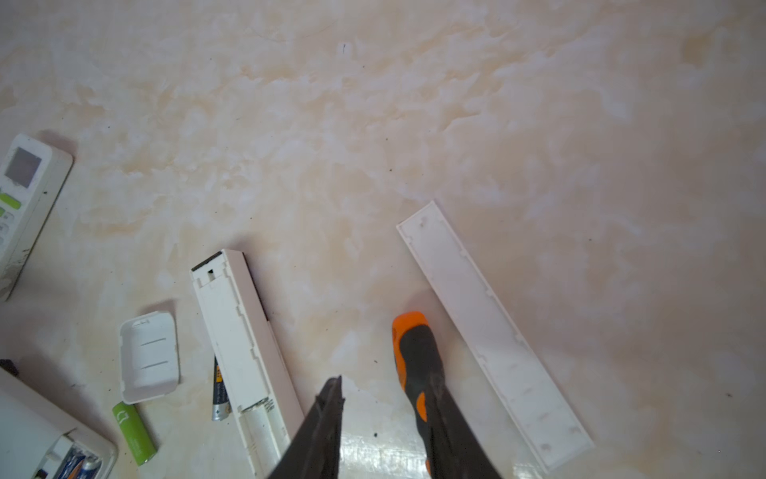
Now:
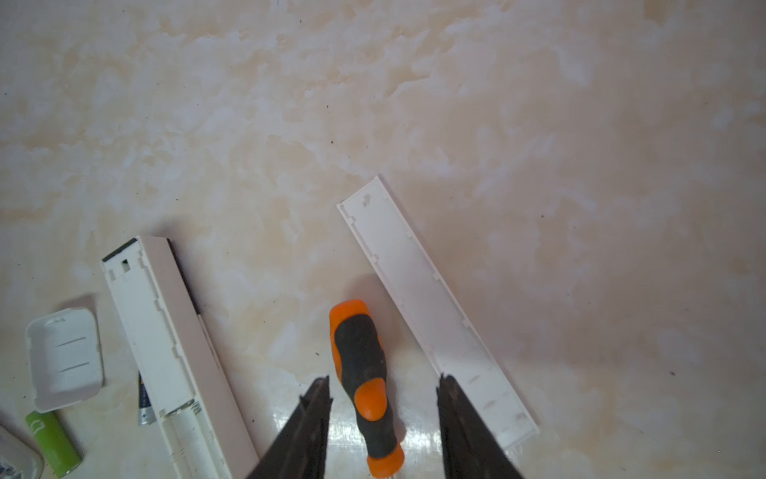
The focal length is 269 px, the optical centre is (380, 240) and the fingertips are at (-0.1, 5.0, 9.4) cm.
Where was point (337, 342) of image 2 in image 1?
[402, 350]
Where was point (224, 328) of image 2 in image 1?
[290, 334]
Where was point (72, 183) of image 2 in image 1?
[160, 202]
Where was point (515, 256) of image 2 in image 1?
[565, 276]
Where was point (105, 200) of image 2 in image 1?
[187, 218]
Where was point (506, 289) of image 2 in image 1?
[557, 307]
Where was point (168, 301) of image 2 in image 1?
[247, 307]
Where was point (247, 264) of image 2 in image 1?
[312, 277]
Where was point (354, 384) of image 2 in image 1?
[416, 391]
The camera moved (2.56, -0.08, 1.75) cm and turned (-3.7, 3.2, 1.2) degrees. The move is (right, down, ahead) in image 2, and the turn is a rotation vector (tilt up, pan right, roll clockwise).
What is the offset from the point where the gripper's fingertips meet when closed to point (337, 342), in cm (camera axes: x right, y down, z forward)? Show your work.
In image 1: (402, 350)
Lens distortion: small
With the camera's turn undone = (402, 350) rotated by (3.7, -3.2, -1.2) degrees = (389, 330)
Parallax in x = 389 − 337 = 52 px
Pixels from centre = 389 − 380 = 9 px
Depth = (focal length × move right − pixels from centre × move ahead) / parallax = (269 × 2.56 − 9 × 1.75) / 52 = (688.64 − 15.75) / 52 = 672.89 / 52 = 12.9 cm
Right of the camera ≈ -2.1 cm
Down from the camera ≈ 4.6 cm
Offset = (right, down, depth) − fingertips = (-2.1, 4.6, 12.9) − (-0.1, 5.0, 9.4) = (-2.0, -0.4, 3.5) cm
Is that point where the fingertips would close? no
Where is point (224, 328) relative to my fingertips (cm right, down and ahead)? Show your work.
In image 1: (290, 334)
Lens distortion: small
With the camera's turn undone = (290, 334) rotated by (3.7, -3.2, -1.2) degrees = (277, 319)
Parallax in x = 277 − 224 = 53 px
Pixels from centre = 277 − 380 = -103 px
Depth = (focal length × move right − pixels from centre × move ahead) / parallax = (269 × 2.56 − (-103) × 1.75) / 53 = (688.64 − (-180.25)) / 53 = 868.89 / 53 = 16.4 cm
Right of the camera ≈ -9.6 cm
Down from the camera ≈ 5.1 cm
Offset = (right, down, depth) − fingertips = (-9.6, 5.1, 16.4) − (-0.1, 5.0, 9.4) = (-9.5, 0.1, 7.0) cm
Is that point where the fingertips would close? no
